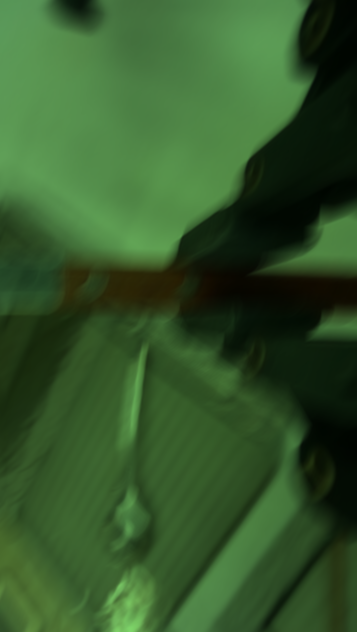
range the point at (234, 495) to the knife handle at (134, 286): 7.7 inches
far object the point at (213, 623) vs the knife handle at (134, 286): the point at (213, 623)
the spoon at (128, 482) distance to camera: 10.1 inches
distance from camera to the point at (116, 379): 10.3 inches
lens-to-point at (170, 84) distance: 9.8 inches
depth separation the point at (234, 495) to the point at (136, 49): 1.6 inches
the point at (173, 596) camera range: 9.4 inches
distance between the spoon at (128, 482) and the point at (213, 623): 4.4 inches
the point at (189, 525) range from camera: 9.2 inches
